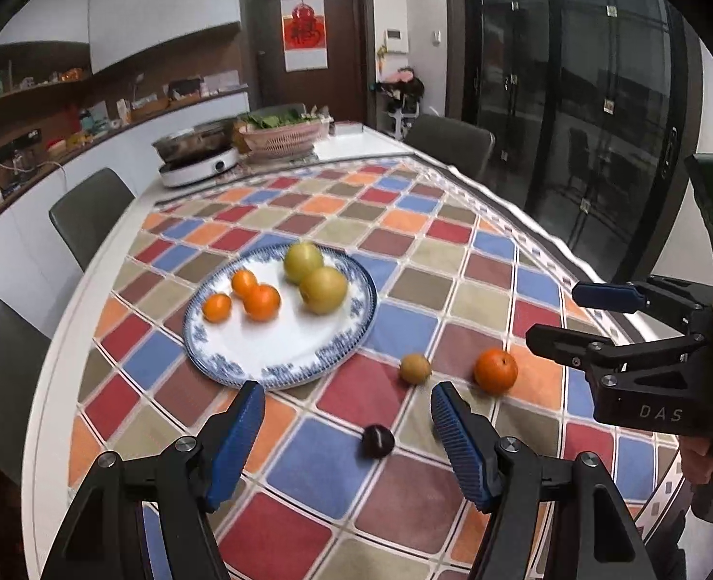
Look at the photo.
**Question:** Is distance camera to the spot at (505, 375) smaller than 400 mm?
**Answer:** yep

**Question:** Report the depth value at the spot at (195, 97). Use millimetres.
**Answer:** 1417 mm

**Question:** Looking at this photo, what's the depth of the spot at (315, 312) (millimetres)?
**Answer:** 299 mm

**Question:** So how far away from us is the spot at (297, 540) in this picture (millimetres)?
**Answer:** 149 mm

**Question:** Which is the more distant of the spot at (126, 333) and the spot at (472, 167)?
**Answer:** the spot at (472, 167)

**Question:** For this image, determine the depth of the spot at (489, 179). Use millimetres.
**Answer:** 1717 mm

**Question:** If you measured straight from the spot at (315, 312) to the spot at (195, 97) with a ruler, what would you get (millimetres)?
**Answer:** 1977 mm

